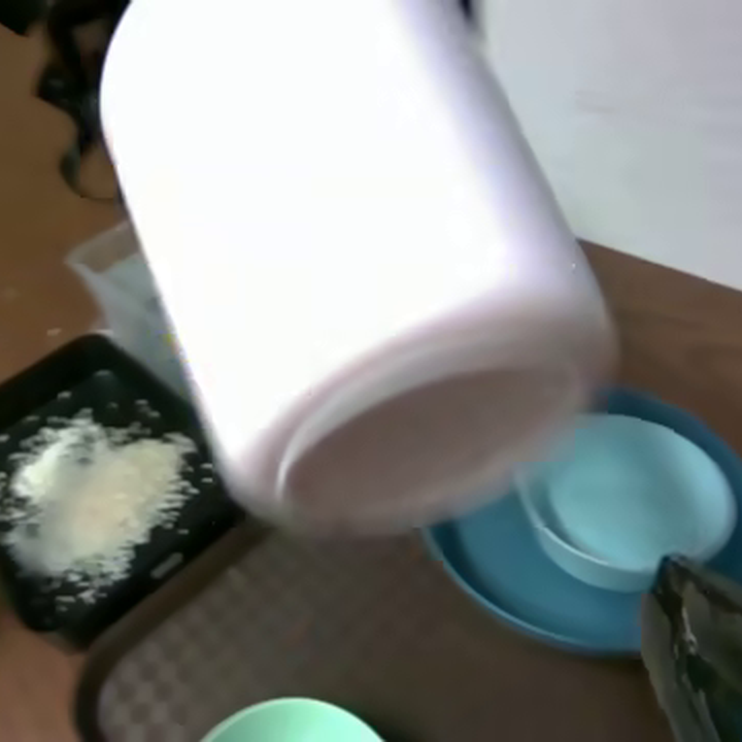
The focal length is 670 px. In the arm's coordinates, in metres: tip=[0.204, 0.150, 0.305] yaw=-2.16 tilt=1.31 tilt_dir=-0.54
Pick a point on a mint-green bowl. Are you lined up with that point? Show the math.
Mint-green bowl: pixel (299, 712)
Spot straight below the gripper: below the picture
Error right in the picture: about -0.053 m
Error up in the picture: about 0.101 m
Picture right, in the arm's axes = (cos(yaw), sin(yaw)) = (cos(-2.16), sin(-2.16)) = (-0.556, -0.831)
Picture up, in the arm's axes = (-sin(yaw), cos(yaw)) = (0.831, -0.556)
Move = error right * picture right + error up * picture up = -0.053 * (-0.556, -0.831) + 0.101 * (0.831, -0.556) = (0.113, -0.012) m
Goal = tip + move = (0.204, 0.150) + (0.113, -0.012) = (0.317, 0.138) m
Length of the move = sqrt(0.113^2 + (-0.012)^2) = 0.114 m
Lined up (within 0.02 m)? 0.114 >= 0.02, so no
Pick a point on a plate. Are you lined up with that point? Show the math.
Plate: pixel (580, 617)
Spot straight below the gripper: below the picture
Error right in the picture: about 0.107 m
Error up in the picture: about 0.162 m
Picture right, in the arm's axes = (cos(yaw), sin(yaw)) = (cos(-2.16), sin(-2.16)) = (-0.556, -0.831)
Picture up, in the arm's axes = (-sin(yaw), cos(yaw)) = (0.831, -0.556)
Move = error right * picture right + error up * picture up = 0.107 * (-0.556, -0.831) + 0.162 * (0.831, -0.556) = (0.075, -0.179) m
Goal = tip + move = (0.204, 0.150) + (0.075, -0.179) = (0.279, -0.029) m
Length of the move = sqrt(0.075^2 + (-0.179)^2) = 0.194 m
Lined up (within 0.02 m)? 0.194 >= 0.02, so no
